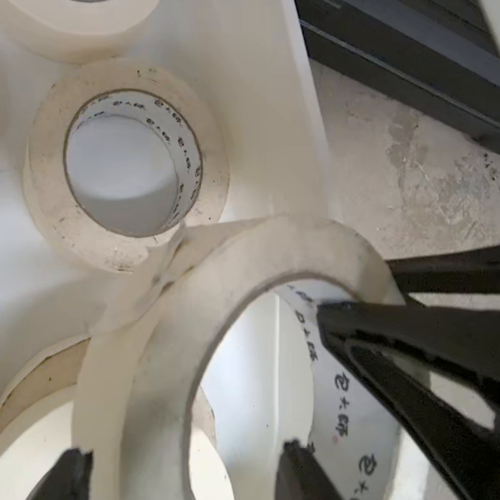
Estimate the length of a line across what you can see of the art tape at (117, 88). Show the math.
Actual size ≈ 11.7 cm
Opposite edges: (29, 212), (207, 109)
Size in pixels = √((207 − 29)² + (212 − 109)²) = 206 px
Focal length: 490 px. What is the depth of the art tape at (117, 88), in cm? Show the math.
Depth = focal length × actual size / size in pixels = 490 × 11.7 / 206 = 27.8 cm
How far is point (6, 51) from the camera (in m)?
0.29
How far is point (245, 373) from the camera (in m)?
0.31
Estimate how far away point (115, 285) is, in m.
0.29
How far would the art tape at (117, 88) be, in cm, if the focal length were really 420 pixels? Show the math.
Depth = focal length × actual size / size in pixels = 420 × 11.7 / 206 = 23.9 cm
